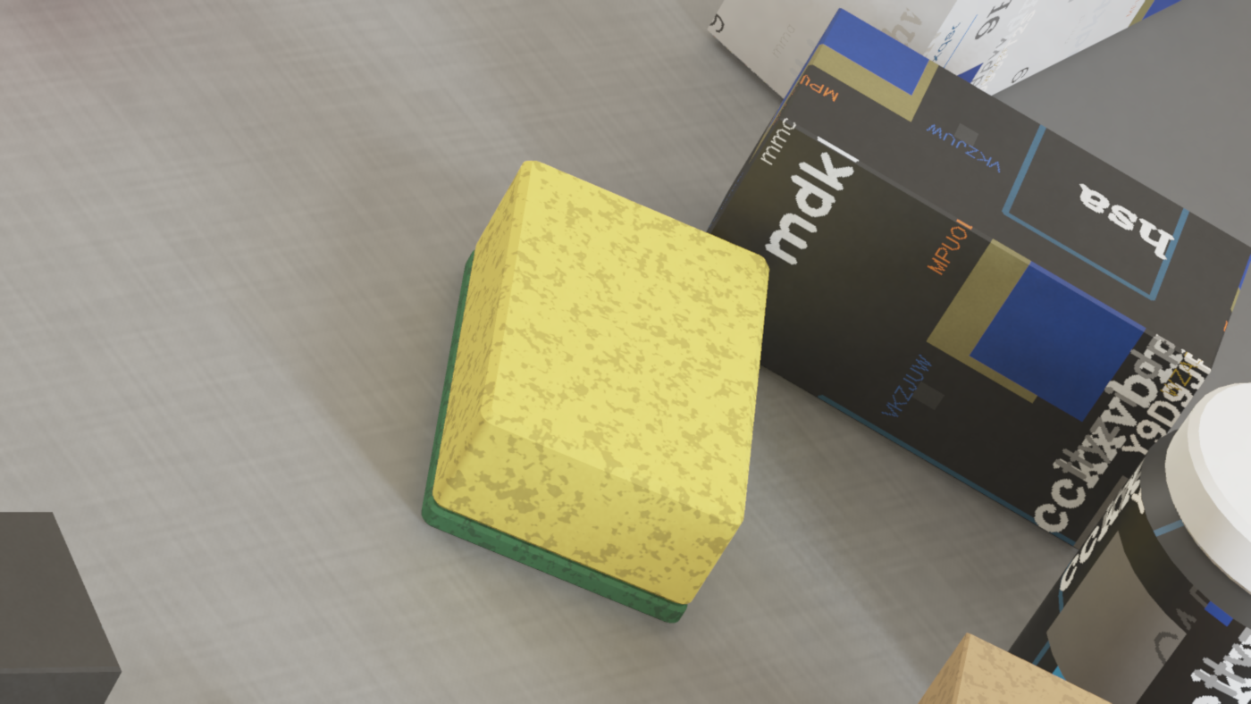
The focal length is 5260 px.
(1) Tell me the distance from the camera to the box at (975, 280). (in centimeters) A rough figure will do. Spell it out.
Solution: One hundred thirty-four centimetres.
(2) whether the spot at pixel (712, 32) is farther from the viewer than the spot at pixel (1055, 668)
Reply YES or NO.
Solution: YES.
(3) what depth is the sponge at (600, 393) at
(in centimeters) A rough figure will do. Spell it out.
Solution: One hundred twenty-seven centimetres.
(4) What depth would a depth sensor at the camera report for the spot at pixel (239, 610)? (in centimeters) A rough figure will do. Spell it out.
Solution: One hundred twenty-two centimetres.
